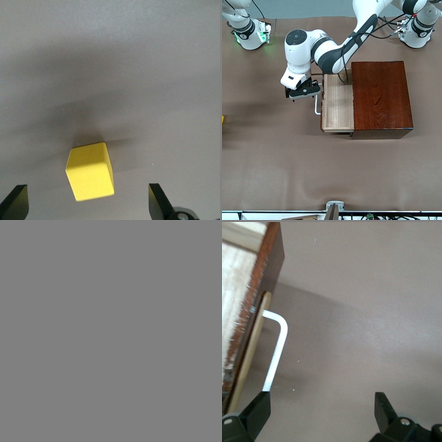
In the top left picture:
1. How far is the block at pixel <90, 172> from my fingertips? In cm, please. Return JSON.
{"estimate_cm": 8.1}
